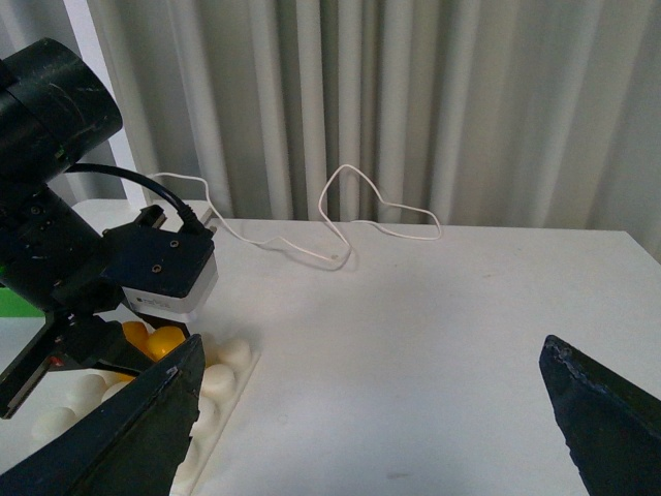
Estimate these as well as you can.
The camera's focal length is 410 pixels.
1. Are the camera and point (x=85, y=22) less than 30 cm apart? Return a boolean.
False
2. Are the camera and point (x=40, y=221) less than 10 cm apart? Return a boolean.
False
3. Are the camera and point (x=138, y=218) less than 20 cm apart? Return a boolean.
False
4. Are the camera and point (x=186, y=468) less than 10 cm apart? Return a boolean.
False
